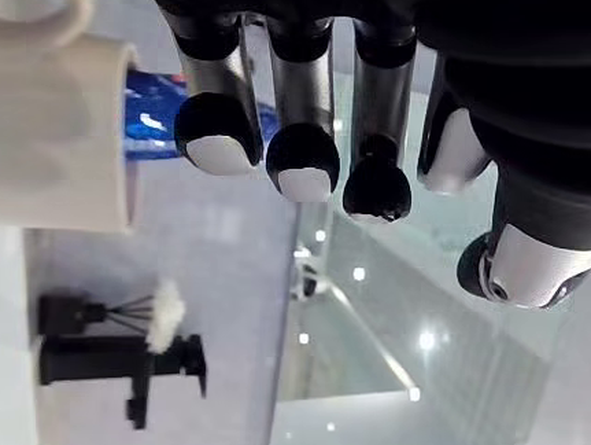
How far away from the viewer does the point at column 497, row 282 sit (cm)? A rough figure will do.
Roughly 9 centimeters.
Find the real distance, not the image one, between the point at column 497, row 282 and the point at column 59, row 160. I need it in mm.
About 160 millimeters.
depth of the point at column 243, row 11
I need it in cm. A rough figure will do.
I'd say 9 centimeters.
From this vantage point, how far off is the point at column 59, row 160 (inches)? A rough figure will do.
Roughly 7 inches.
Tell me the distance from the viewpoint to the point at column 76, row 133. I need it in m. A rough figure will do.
Looks like 0.17 meters.
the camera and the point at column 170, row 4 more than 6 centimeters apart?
yes
